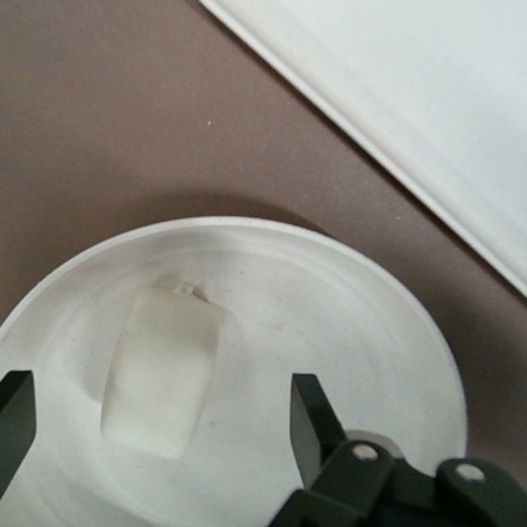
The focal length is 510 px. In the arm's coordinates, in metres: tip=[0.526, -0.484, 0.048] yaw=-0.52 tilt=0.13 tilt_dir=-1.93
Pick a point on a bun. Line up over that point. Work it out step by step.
Bun: at (164, 374)
Spot straight below the gripper: (162, 401)
Error right in the image ≈ 0.001 m
Error up in the image ≈ 0.009 m
Image right, in the arm's axes = (cos(yaw), sin(yaw)) = (cos(-0.52), sin(-0.52)) = (0.868, -0.497)
Image up, in the arm's axes = (-sin(yaw), cos(yaw)) = (0.497, 0.868)
Move = error right × image right + error up × image up = 0.001 × (0.868, -0.497) + 0.009 × (0.497, 0.868) = (0.005, 0.007) m
Goal = tip + move = (0.526, -0.484) + (0.005, 0.007) = (0.531, -0.477) m
Length of the move = √(0.005² + 0.007²) = 0.009 m
Lined up already (within 0.02 m)? 0.009 < 0.02, so yes
